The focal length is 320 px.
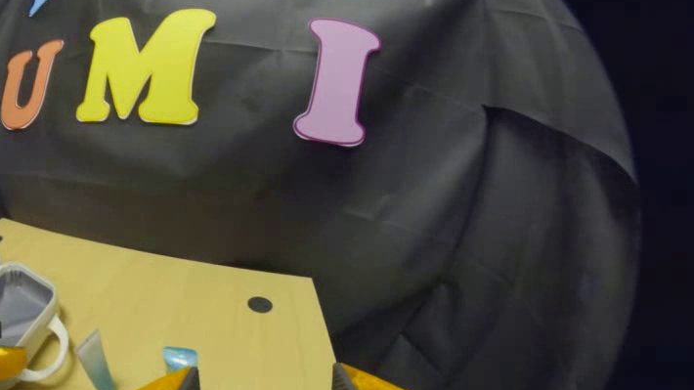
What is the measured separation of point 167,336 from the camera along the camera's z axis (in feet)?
1.43

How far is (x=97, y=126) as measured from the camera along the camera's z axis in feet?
1.85

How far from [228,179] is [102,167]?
0.32m

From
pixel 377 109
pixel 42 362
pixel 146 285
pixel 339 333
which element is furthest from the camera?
pixel 339 333

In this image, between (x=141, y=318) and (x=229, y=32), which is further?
(x=229, y=32)

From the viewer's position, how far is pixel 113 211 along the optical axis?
24.90 inches

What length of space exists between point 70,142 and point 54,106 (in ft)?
0.43

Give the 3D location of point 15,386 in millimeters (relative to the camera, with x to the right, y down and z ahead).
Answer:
(-450, 285, 171)

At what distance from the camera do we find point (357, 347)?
3.205 feet

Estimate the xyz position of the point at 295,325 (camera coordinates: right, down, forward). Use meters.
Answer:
(-0.096, 0.302, 0.599)

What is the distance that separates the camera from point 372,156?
773mm

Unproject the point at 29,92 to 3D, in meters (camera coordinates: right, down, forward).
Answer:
(-0.771, -0.389, 0.489)

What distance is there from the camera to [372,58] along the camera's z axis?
2.252 feet

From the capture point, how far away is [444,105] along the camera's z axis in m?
0.81

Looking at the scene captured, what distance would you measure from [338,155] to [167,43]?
48.4 cm

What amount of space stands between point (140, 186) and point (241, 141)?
0.27 meters

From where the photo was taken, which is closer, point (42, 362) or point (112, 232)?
point (42, 362)

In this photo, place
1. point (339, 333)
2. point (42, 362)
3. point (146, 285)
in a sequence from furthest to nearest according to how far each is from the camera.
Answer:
point (339, 333) > point (146, 285) > point (42, 362)

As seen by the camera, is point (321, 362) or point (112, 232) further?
point (112, 232)

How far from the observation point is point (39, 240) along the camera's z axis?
0.55m

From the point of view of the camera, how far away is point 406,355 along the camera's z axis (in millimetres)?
1010

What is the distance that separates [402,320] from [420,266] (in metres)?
0.23

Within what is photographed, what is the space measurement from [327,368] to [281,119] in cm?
56.4
